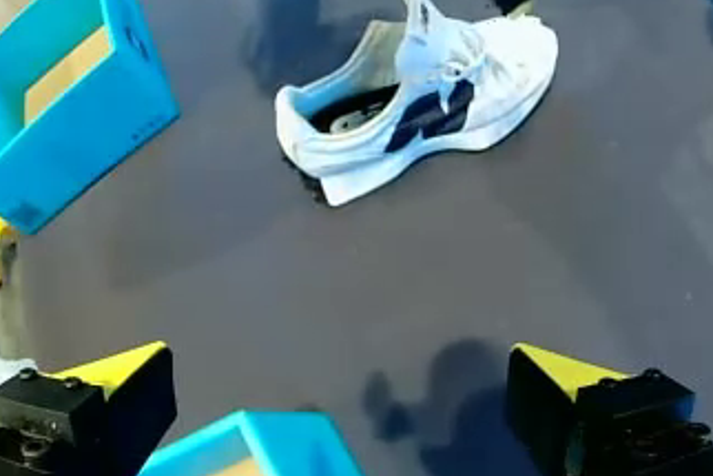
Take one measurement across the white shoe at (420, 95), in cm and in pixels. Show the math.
True size ≈ 14.8 cm
Edges: (364, 34), (471, 150)
Size in the image = √((471 − 364)² + (150 − 34)²) = 158 px
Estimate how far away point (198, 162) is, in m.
0.542
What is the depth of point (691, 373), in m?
0.284
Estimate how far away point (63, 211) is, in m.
0.582
